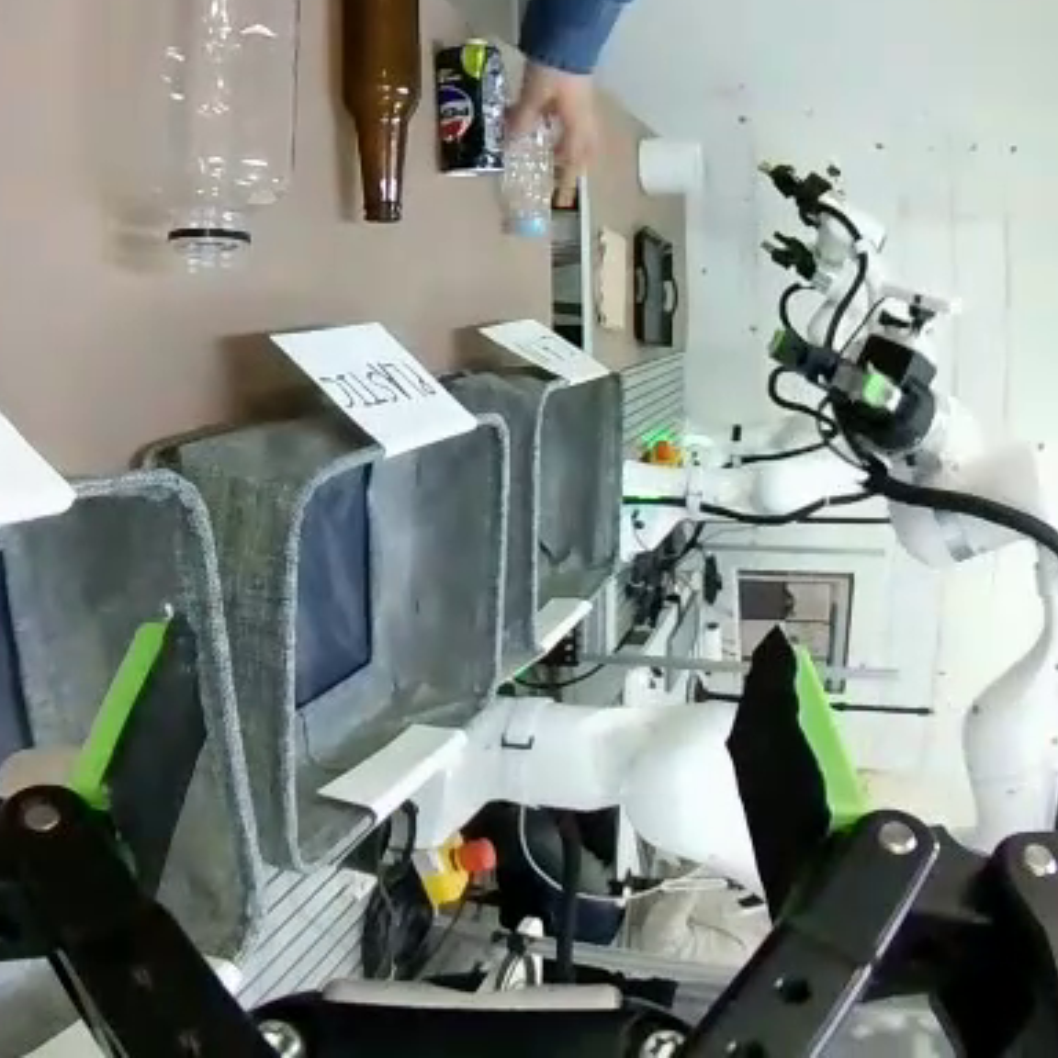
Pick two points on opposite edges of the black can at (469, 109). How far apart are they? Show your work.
Actual span ≈ 11.5 cm
Edge pixels: (469, 39), (469, 174)
Span in the image = 174 − 39 = 135 px
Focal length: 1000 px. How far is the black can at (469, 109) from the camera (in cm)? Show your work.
Distance = focal length × actual span / span in the image = 1000 × 11.5 / 135 = 85.2 cm
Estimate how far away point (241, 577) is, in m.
0.463
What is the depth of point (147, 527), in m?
0.403
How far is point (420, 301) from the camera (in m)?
0.794
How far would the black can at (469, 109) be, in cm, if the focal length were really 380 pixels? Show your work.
Distance = focal length × actual span / span in the image = 380 × 11.5 / 135 = 32.4 cm
